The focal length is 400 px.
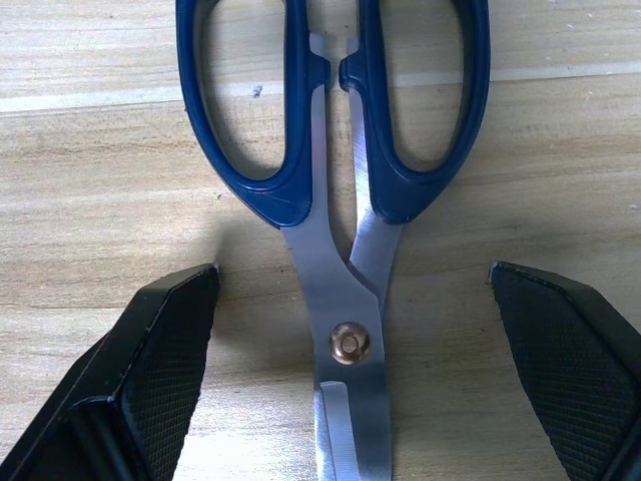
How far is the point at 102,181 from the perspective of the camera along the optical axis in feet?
0.372

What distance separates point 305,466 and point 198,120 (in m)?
0.096

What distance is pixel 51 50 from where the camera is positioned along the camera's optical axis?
0.120 m

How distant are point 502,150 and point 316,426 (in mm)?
93

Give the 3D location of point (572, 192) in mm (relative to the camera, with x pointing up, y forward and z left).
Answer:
(14, 114, -73)

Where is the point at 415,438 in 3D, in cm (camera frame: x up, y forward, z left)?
(-5.2, 10.3, -2.5)

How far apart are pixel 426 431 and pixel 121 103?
0.418 ft

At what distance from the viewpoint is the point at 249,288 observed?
108 millimetres

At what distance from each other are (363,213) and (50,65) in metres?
0.105

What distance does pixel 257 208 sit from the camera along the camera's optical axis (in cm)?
10.2

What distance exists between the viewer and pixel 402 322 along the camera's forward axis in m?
0.107

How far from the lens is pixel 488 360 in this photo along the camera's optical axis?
10.6 centimetres

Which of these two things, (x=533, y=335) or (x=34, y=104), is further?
(x=34, y=104)

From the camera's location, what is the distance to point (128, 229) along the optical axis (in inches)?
4.38

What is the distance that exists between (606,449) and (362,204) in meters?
0.070

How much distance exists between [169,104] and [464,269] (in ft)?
0.322

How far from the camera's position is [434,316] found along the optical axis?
0.107 metres

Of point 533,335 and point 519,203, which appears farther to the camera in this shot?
point 519,203

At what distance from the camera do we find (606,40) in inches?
4.75

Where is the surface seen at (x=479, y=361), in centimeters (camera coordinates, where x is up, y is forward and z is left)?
(-3.2, 10.6, -4.3)
